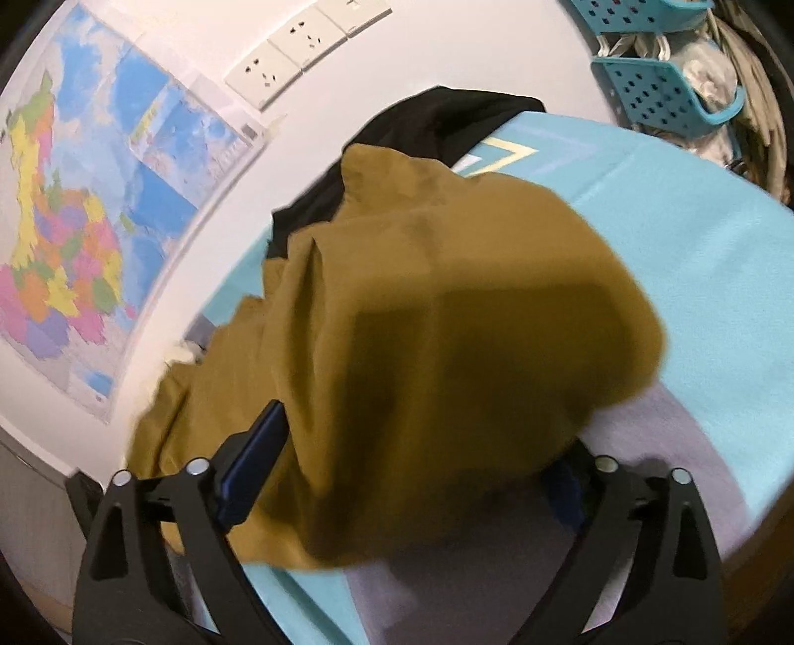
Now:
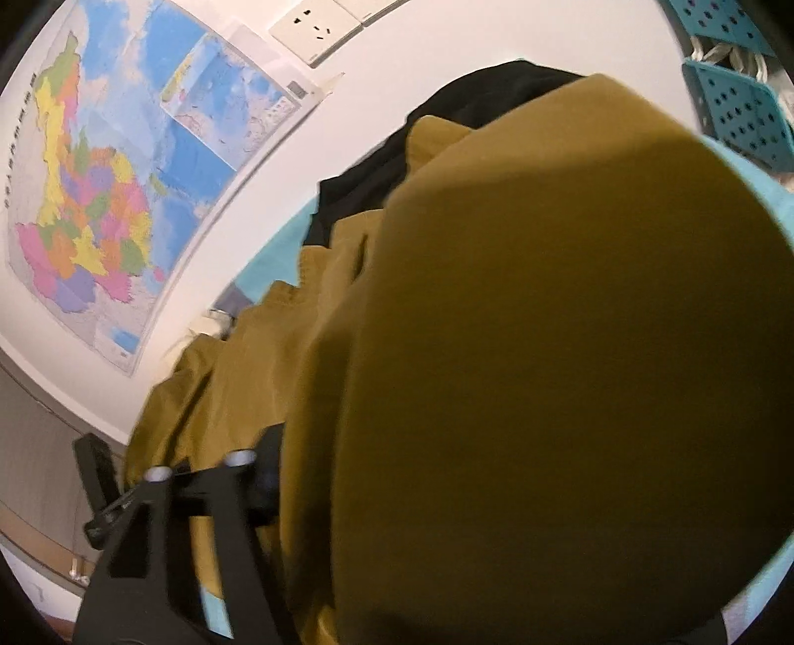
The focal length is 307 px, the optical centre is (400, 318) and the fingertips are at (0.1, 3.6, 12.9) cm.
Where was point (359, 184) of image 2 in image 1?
[306, 208]
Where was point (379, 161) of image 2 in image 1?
[321, 188]
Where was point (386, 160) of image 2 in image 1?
[327, 186]
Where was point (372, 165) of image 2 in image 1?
[316, 193]
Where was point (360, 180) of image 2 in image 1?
[306, 205]
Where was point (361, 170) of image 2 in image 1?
[306, 199]
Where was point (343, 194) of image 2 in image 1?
[293, 219]
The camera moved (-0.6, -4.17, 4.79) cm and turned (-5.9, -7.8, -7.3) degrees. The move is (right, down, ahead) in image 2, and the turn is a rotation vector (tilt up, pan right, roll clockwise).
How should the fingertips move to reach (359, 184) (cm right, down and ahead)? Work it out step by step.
Same point in image 1: (306, 208)
Lens distortion: too large to triangulate
Estimated depth ~ 29.9 cm
Right of the camera ~ -4.3 cm
Down from the camera ~ -14.2 cm
Offset = (right, down, depth) - fingertips = (-4.3, -14.2, 29.9) - (0.1, 3.6, 12.9) = (-4.4, -17.8, 17.0) cm
Between the fingers? no
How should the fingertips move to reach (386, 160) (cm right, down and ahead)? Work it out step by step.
Same point in image 1: (327, 186)
Lens distortion: small
Corrected for the turn = (327, 186) rotated by (5.9, 7.8, 7.3) degrees = (387, 144)
Parallax in y = 144 - 160 = -16 px
Pixels from centre = 144 - 318 = -174 px
Depth = (focal length * move down - pixels from centre * move ahead) / parallax = (307 * (-4.17) - (-174) * 4.79) / (-16) = (-1280.19 - (-833.46)) / (-16) = -446.73 / (-16) = 27.9 cm
Right of the camera ~ -1.4 cm
Down from the camera ~ -16.0 cm
Offset = (right, down, depth) - fingertips = (-1.4, -16.0, 27.9) - (0.1, 3.6, 12.9) = (-1.5, -19.6, 15.0) cm
Between the fingers? no
